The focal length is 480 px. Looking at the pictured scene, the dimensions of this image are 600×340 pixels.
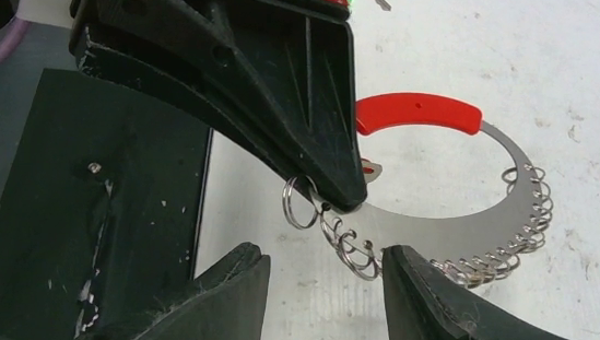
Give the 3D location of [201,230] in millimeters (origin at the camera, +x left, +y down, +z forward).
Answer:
(69, 43, 342)

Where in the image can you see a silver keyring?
(440,229)

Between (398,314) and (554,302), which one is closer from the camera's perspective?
(398,314)

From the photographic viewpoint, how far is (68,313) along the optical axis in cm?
30.6

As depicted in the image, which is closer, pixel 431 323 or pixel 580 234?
pixel 431 323

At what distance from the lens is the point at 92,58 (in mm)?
184

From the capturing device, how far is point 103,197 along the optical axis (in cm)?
34.7

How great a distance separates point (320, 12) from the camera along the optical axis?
0.667 ft

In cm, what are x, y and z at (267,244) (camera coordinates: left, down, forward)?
(2.3, 5.4, 34.1)

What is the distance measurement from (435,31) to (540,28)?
0.384 ft

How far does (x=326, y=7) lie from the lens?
20.2cm

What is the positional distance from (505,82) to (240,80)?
13.39 inches

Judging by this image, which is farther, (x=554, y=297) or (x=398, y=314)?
(x=554, y=297)

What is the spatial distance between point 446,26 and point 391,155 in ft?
0.549

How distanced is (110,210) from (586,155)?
0.395 meters

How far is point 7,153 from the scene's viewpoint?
1.177 ft

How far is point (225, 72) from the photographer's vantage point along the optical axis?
179mm

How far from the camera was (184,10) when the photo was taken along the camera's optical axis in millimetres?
163
